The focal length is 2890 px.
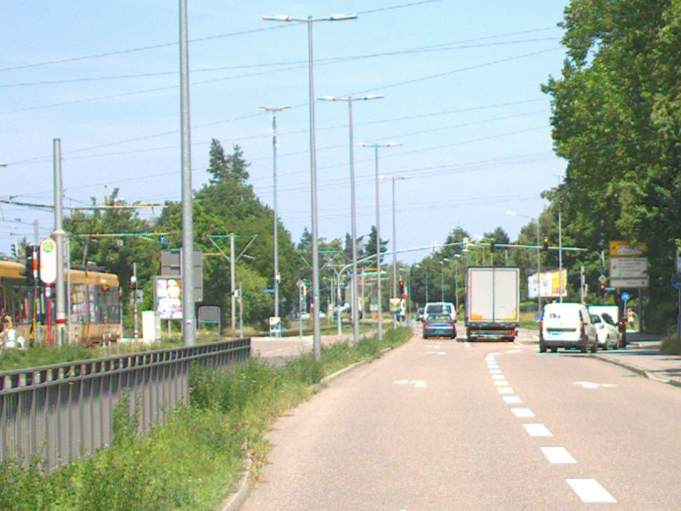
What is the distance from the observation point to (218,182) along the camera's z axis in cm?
4207

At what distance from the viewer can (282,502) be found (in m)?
22.0

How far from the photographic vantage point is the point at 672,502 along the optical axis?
22182 millimetres

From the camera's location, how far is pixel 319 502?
22.1 m

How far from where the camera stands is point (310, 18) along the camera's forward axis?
71395 mm

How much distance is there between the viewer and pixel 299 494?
75.9ft

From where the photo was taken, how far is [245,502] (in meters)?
20.7

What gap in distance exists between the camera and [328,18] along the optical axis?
71.4 metres

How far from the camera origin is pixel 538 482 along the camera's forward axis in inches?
980
